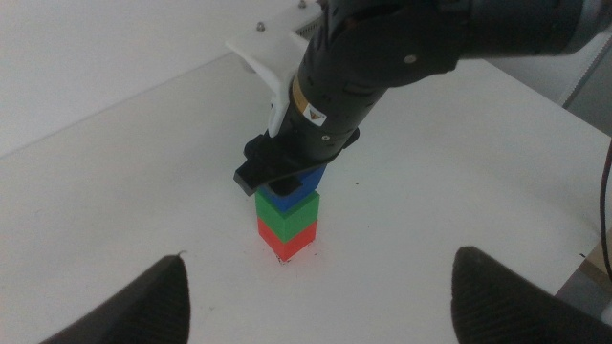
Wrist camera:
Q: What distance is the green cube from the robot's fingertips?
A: around 33 cm
